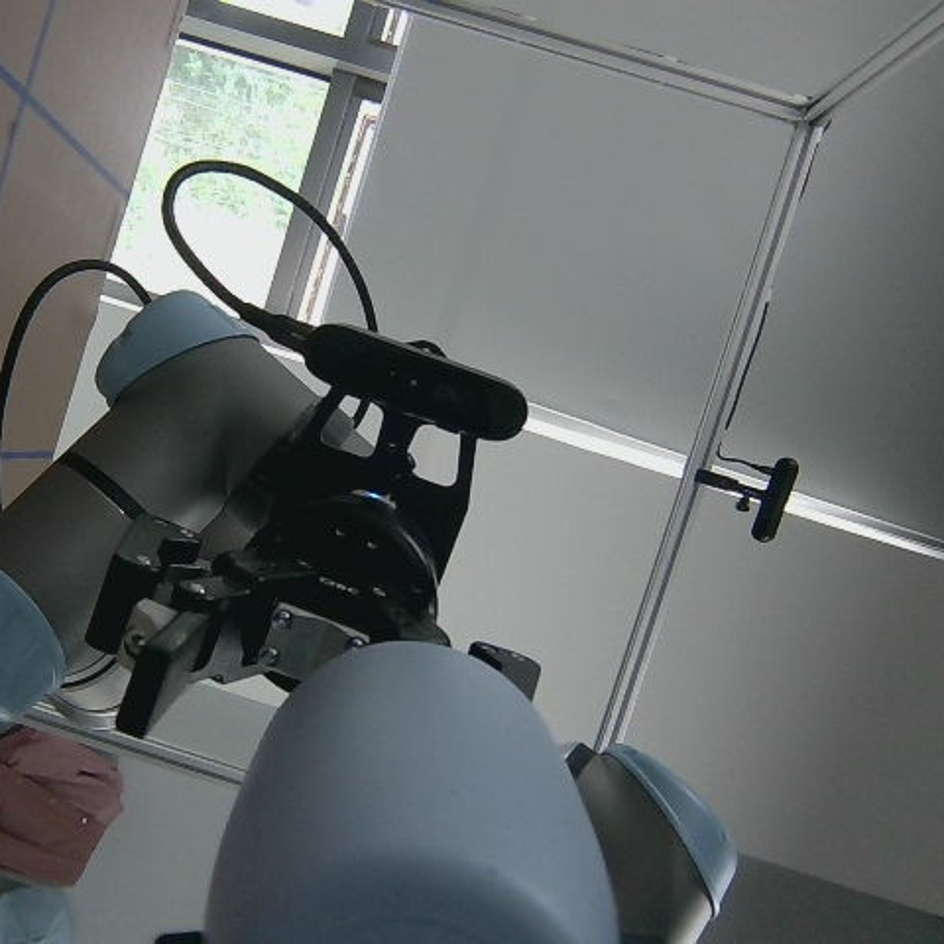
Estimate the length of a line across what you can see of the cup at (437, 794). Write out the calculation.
Real size ≈ 5.6 cm
Edge pixels: (238, 794), (579, 794)
Size in the image = 579 - 238 = 341 px
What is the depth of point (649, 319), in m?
2.287
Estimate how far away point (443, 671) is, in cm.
16.8
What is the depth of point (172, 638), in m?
0.251
